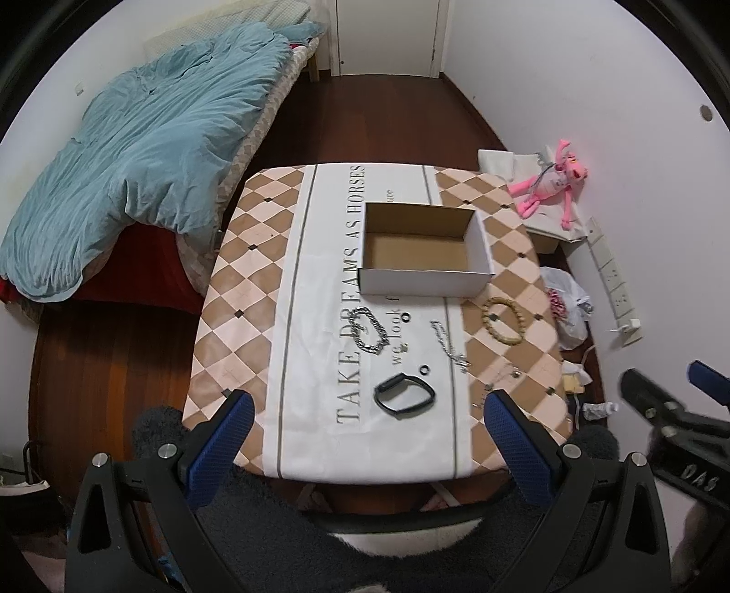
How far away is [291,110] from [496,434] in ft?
6.600

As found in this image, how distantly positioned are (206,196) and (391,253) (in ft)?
1.178

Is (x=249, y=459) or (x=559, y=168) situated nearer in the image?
(x=249, y=459)

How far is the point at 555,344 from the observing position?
0.368 metres

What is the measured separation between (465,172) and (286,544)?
0.705 meters

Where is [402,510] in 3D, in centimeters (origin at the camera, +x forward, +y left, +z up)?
(61.0, -9.5, -53.9)

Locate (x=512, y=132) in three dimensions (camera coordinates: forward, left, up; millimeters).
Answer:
(1065, -730, 897)

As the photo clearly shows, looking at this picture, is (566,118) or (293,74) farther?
(293,74)

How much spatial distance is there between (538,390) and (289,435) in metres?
0.350

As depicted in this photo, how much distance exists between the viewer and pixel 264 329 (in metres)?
0.378

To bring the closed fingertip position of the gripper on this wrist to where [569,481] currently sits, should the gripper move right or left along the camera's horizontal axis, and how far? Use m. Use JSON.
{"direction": "right", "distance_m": 0.055}

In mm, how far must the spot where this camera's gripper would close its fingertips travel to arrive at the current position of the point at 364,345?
240

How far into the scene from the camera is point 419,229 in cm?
43.6

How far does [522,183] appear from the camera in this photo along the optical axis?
83.9 centimetres

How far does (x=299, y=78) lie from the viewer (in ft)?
5.576

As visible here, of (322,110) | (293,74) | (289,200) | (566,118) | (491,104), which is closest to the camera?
(289,200)

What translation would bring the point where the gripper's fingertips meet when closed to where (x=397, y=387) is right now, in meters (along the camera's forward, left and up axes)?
(0.218, -0.039, -0.064)

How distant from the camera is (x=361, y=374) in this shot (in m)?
0.355

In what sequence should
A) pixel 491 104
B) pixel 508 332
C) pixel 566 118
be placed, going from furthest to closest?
pixel 491 104 → pixel 566 118 → pixel 508 332

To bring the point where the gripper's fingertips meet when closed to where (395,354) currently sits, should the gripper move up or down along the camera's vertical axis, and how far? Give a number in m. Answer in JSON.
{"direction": "down", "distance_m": 0.023}

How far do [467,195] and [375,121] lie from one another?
125.4 centimetres

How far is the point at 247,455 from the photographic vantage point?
1.000ft

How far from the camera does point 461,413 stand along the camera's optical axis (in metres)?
0.333

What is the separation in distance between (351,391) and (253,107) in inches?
29.27

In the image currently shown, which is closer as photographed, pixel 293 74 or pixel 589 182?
pixel 589 182

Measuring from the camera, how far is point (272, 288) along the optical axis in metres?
0.405

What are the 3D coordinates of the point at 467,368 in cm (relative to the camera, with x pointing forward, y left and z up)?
(35.8, -13.6, -7.9)
